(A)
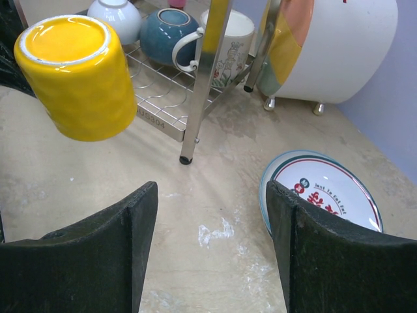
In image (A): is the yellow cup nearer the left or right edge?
Left
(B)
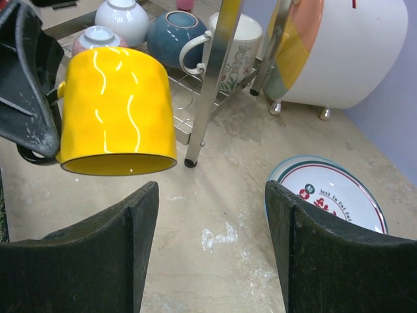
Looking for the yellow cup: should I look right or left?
Left
